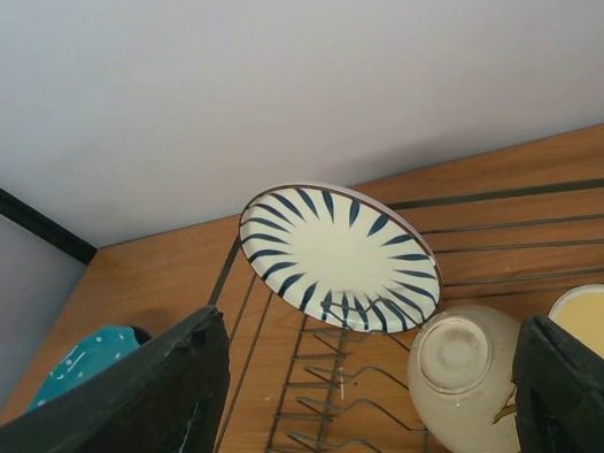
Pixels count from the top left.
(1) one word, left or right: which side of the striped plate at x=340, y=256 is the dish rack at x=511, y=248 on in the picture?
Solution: right
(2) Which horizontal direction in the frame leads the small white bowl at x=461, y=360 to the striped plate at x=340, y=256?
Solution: left
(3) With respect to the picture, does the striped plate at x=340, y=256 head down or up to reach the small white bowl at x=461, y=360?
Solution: down
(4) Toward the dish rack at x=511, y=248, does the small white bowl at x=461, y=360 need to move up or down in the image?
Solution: up
